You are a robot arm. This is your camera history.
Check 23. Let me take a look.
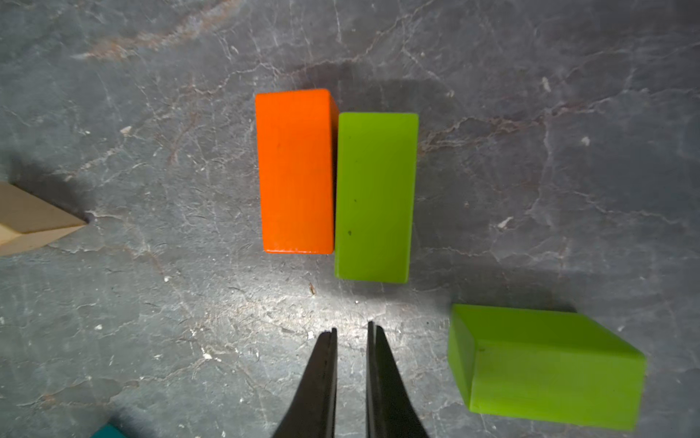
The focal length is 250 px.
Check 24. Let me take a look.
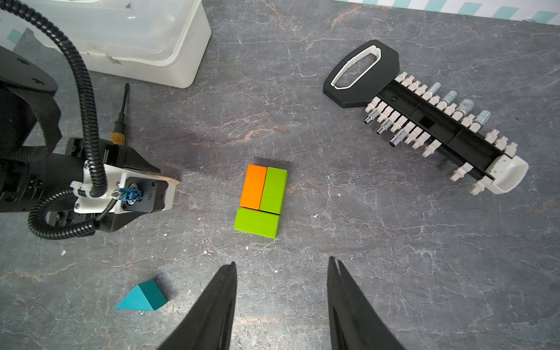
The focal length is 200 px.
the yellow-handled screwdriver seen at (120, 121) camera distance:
35.9 cm
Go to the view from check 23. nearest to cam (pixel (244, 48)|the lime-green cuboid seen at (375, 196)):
The lime-green cuboid seen at (375, 196)
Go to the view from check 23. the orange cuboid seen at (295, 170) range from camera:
9.8 cm
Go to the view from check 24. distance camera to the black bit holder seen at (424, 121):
30.1 cm
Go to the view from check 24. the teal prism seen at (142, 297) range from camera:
26.4 cm
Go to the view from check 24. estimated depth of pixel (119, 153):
23.9 cm
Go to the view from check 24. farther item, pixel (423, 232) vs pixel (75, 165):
Pixel (423, 232)
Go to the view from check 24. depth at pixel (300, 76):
36.7 cm
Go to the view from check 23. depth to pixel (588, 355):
9.1 cm
